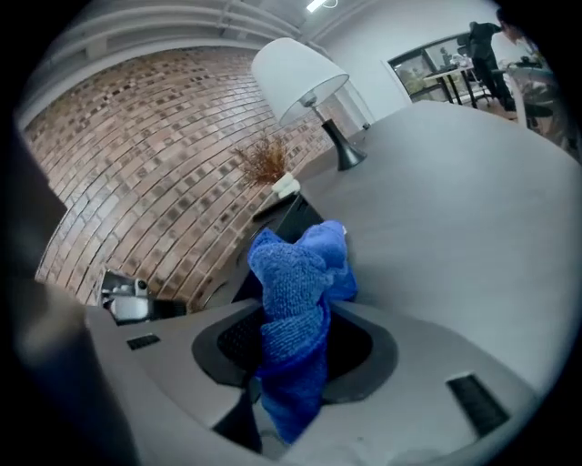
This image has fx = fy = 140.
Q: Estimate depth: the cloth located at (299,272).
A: 8.9 centimeters
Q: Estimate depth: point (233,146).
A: 69.1 centimeters
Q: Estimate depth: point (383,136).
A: 33.5 centimeters
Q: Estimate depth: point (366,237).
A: 15.6 centimeters
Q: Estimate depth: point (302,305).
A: 8.4 centimeters
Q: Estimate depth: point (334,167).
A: 43.0 centimeters
